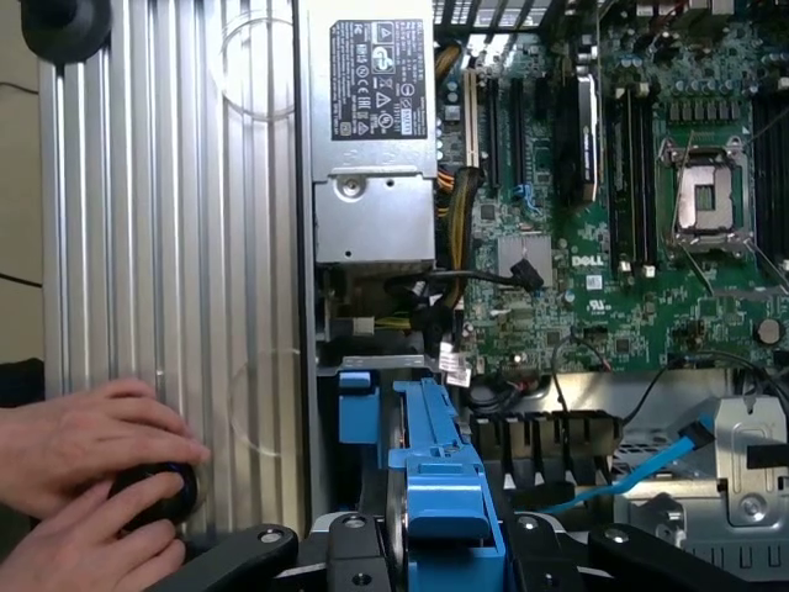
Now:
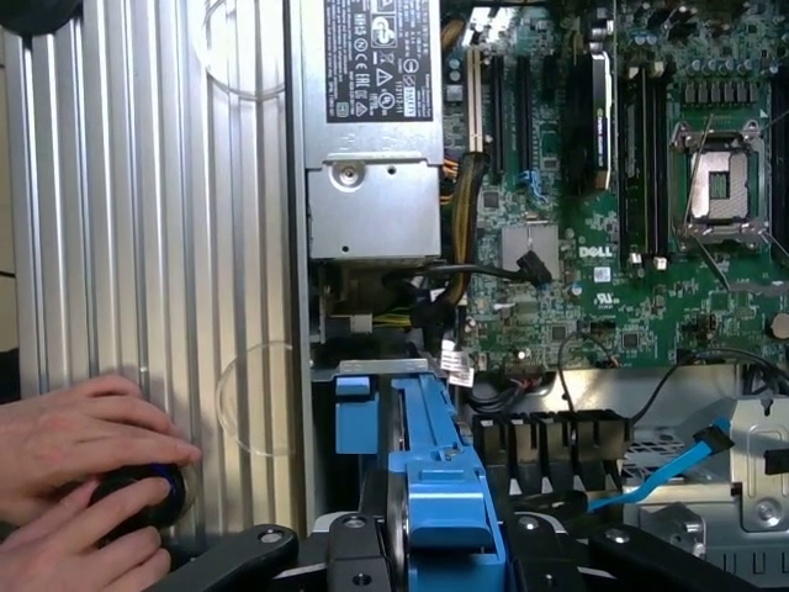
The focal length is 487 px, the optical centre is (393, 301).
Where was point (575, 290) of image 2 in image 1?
[568, 297]
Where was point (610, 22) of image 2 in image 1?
[594, 48]
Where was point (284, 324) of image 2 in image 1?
[292, 330]
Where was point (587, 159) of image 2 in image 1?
[575, 173]
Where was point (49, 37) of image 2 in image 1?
[80, 65]
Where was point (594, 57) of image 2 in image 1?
[580, 79]
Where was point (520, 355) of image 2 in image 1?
[517, 359]
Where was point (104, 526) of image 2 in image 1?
[123, 517]
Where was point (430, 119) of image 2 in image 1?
[425, 136]
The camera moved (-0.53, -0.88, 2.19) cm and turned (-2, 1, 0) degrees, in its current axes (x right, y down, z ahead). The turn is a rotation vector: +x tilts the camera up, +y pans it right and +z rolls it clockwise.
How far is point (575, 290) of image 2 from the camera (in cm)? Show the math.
Match in image 1: (568, 297)
Lens distortion: small
With the camera's turn undone = (568, 297) rotated by (2, -1, 0) degrees = (559, 280)
Shift in x = 559 - 575 = -16 px
Pixels from centre = 559 - 393 = 166 px
Depth = (focal length × move right - pixels from centre × move ahead) / shift = (487 × (-0.53) - 166 × 2.19) / (-16) = (-258.11 - 363.54) / (-16) = -621.65 / (-16) = 38.9 cm
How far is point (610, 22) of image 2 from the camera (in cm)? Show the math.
Match in image 1: (594, 48)
Lens distortion: small
With the camera's turn undone = (594, 48) rotated by (2, -1, 0) degrees = (588, 28)
Shift in x = 588 - 610 = -22 px
Pixels from centre = 588 - 393 = 195 px
Depth = (focal length × move right - pixels from centre × move ahead) / shift = (487 × (-0.53) - 195 × 2.19) / (-22) = (-258.11 - 427.05) / (-22) = -685.16 / (-22) = 31.1 cm
